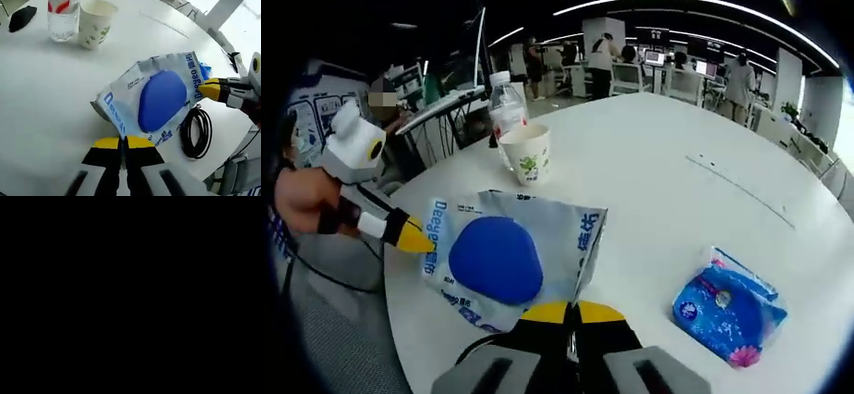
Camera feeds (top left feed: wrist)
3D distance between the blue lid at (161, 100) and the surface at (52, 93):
0.158 metres
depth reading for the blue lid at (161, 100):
0.160 metres
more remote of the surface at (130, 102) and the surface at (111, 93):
the surface at (130, 102)
